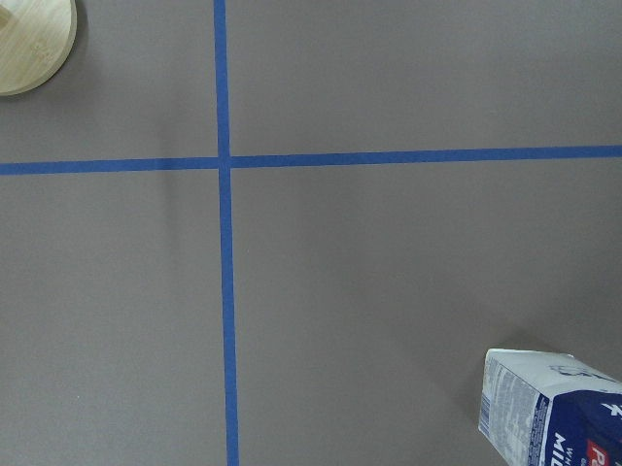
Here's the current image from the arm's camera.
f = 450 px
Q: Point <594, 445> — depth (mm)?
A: Depth: 238mm.
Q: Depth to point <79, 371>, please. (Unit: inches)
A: I'd estimate 15.3in.
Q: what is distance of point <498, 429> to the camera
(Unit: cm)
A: It's 34.6cm away.
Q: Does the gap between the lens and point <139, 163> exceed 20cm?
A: yep
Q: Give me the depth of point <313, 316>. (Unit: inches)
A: It's about 15.2in away.
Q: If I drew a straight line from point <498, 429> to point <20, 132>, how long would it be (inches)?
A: Around 18.1in, point to point.
